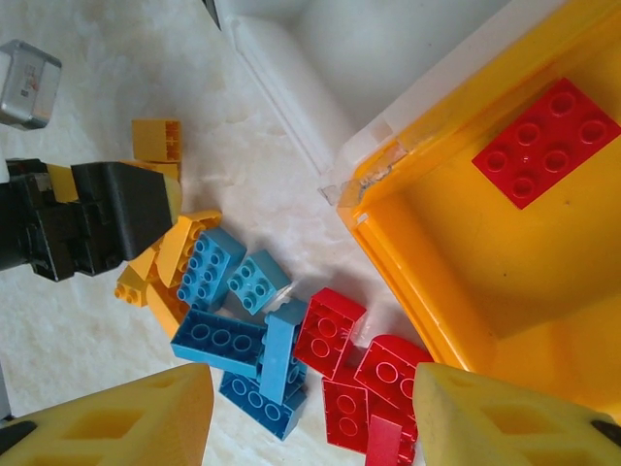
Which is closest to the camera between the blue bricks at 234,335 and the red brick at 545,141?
The red brick.
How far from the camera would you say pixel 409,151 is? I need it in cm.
13.5 cm.
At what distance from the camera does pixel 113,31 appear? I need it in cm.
31.1 cm.
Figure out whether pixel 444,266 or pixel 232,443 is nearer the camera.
Pixel 444,266.
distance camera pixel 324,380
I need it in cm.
24.4 cm.
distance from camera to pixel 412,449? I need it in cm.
22.8 cm.
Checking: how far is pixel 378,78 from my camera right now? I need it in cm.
21.0 cm.
